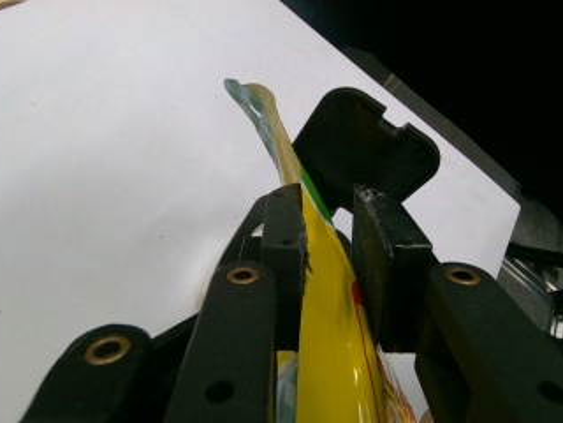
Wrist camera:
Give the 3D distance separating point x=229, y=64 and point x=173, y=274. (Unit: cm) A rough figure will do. The distance is about 22 centimeters.
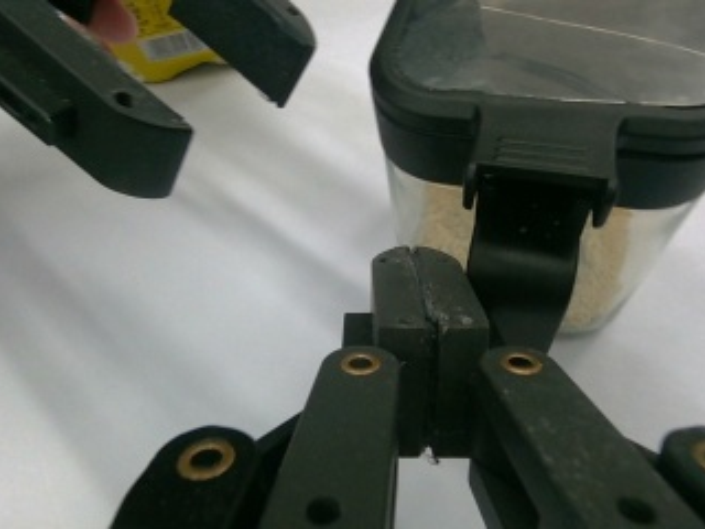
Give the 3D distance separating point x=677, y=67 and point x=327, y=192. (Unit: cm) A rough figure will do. The distance is about 13 centimeters.
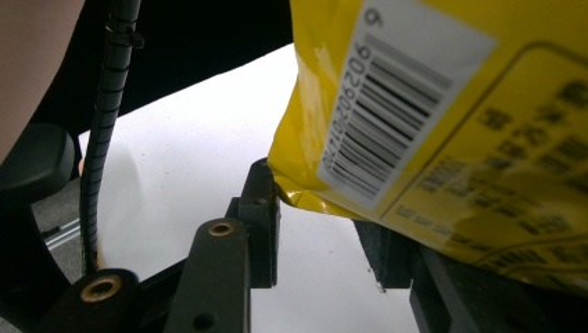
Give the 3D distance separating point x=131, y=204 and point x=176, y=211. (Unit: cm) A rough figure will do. The distance is about 5 centimeters.
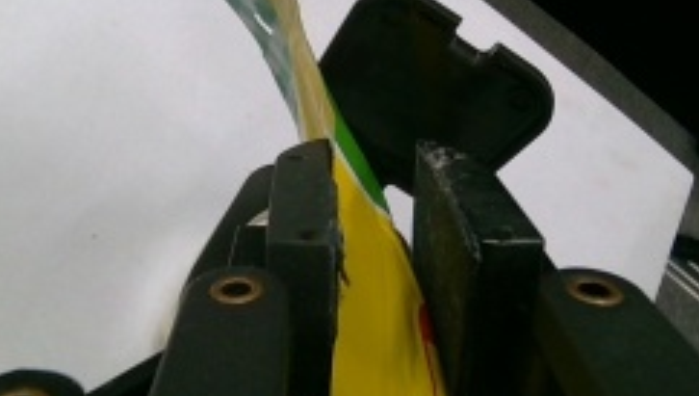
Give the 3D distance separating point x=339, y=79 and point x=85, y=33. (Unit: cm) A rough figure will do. The distance is about 18 centimeters.
